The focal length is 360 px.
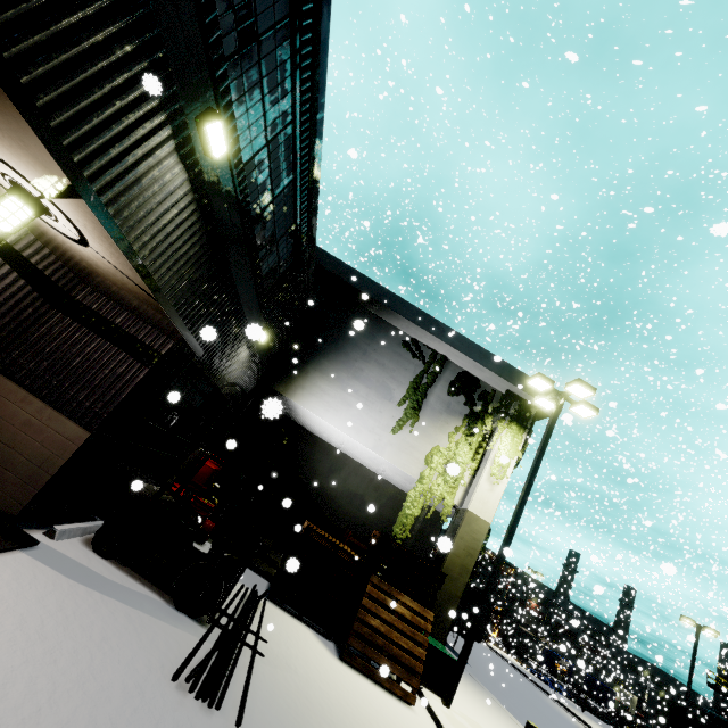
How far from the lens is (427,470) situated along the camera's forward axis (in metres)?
13.5

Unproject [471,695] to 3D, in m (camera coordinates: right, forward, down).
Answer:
(3.59, 12.14, 11.06)

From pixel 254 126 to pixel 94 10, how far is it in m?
2.71

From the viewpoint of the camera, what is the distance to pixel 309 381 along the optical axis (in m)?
14.0

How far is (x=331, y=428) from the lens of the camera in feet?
46.0

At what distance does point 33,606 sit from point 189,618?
2.48m

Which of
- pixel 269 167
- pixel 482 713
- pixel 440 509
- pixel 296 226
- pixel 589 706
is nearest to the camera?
pixel 269 167

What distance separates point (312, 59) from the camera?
212 inches

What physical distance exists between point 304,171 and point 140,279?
14.2ft

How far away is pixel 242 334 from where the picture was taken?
8.98 m

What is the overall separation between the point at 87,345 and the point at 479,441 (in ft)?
41.8

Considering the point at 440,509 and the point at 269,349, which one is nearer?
the point at 269,349

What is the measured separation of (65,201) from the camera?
10.7 feet

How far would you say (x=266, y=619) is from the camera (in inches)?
311

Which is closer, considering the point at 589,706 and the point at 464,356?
the point at 464,356

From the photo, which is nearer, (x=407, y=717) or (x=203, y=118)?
(x=203, y=118)

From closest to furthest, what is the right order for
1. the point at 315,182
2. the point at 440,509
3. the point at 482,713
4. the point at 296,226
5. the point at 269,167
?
the point at 269,167 < the point at 315,182 < the point at 296,226 < the point at 482,713 < the point at 440,509

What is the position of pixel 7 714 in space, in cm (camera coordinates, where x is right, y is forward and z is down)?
(-274, 280, 270)

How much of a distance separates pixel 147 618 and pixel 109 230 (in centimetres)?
521

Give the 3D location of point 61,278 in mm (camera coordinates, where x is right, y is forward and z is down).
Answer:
(-5043, 6078, -1434)

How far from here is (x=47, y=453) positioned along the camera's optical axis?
5.52 m

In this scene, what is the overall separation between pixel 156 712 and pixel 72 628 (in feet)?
4.44

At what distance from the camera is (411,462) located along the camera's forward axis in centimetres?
1360
